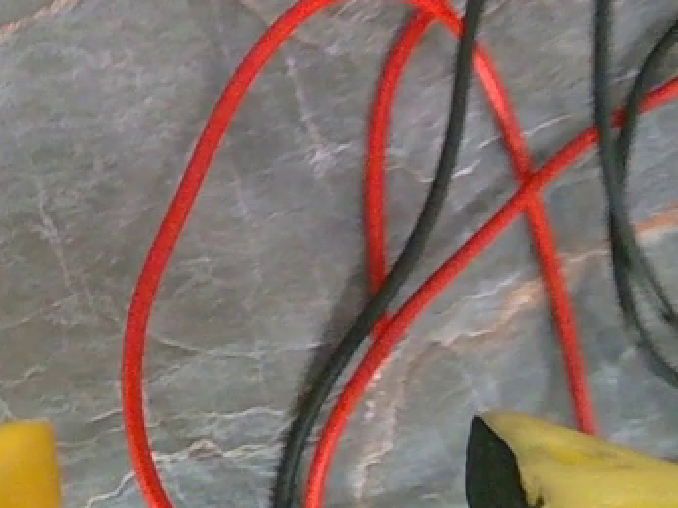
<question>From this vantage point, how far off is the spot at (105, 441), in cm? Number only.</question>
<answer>13.5</answer>
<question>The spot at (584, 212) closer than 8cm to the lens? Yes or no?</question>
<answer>No.</answer>
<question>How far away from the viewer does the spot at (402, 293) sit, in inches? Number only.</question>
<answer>6.1</answer>
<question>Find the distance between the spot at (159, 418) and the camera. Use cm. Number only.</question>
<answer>13.8</answer>
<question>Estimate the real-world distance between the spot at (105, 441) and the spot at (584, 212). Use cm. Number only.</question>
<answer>10.5</answer>
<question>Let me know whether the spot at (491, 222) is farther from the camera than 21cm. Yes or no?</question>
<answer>No.</answer>
